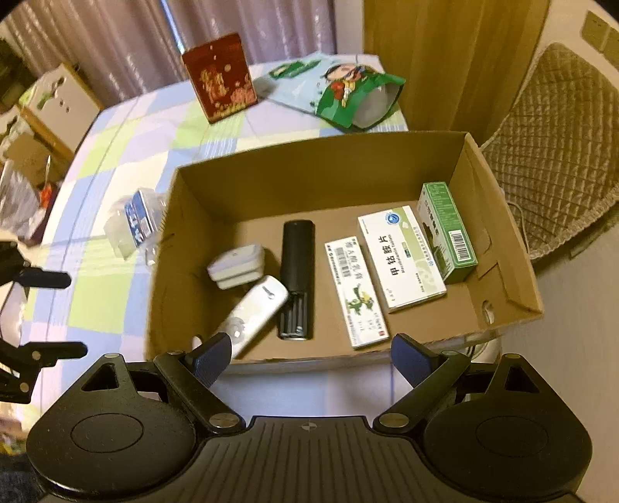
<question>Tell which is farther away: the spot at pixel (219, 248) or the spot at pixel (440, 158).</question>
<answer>spot at pixel (219, 248)</answer>
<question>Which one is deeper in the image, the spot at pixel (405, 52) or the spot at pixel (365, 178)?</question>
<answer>spot at pixel (405, 52)</answer>
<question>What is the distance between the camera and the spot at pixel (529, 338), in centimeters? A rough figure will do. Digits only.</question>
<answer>69</answer>
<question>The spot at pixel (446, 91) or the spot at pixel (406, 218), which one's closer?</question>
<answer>spot at pixel (406, 218)</answer>
